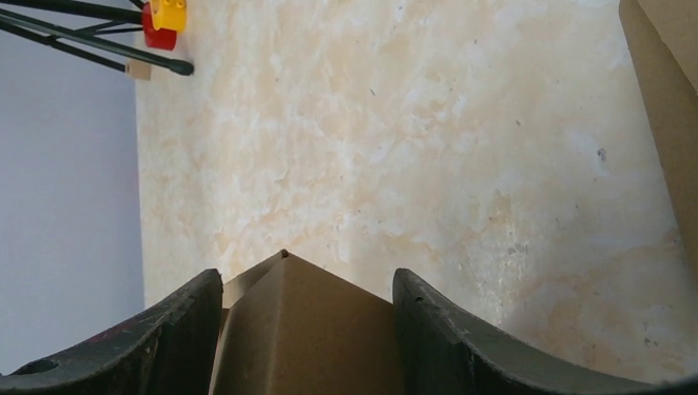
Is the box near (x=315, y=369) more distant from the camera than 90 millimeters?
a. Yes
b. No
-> a. Yes
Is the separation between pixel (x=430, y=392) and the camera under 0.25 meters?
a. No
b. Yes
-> b. Yes
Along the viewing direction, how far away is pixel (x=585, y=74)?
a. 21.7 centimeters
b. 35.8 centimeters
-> a. 21.7 centimeters
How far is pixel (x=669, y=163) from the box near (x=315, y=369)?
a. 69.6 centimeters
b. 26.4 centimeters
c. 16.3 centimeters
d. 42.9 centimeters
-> c. 16.3 centimeters
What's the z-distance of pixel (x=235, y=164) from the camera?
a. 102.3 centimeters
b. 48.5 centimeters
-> b. 48.5 centimeters
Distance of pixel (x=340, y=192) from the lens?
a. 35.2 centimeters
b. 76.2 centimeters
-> a. 35.2 centimeters
